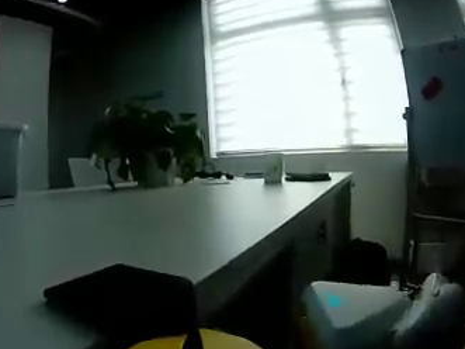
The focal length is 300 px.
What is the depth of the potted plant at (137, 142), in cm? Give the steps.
Physical span ≈ 38.9 cm
Opposite edges: (90, 142), (202, 142)
Apparent span = 202 - 90 = 112 px
Distance from the camera = focal length · physical span / apparent span = 300 · 38.9 / 112 = 104.2 cm
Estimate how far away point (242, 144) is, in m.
2.57
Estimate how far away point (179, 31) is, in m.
2.78
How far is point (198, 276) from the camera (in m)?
0.15
